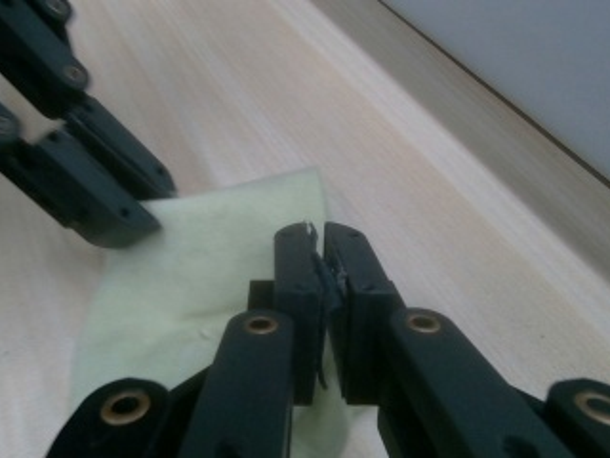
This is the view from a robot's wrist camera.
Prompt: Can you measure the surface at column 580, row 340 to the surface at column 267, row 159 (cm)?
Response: approx. 12.8 cm

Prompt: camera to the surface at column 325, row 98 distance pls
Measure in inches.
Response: approx. 7.6 in

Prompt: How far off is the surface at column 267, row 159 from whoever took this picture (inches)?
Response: approx. 6.9 in

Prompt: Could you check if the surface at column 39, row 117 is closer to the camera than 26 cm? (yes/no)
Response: yes

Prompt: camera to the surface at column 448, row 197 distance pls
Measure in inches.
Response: approx. 6.5 in

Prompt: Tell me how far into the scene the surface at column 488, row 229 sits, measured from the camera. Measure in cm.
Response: approx. 15.9 cm

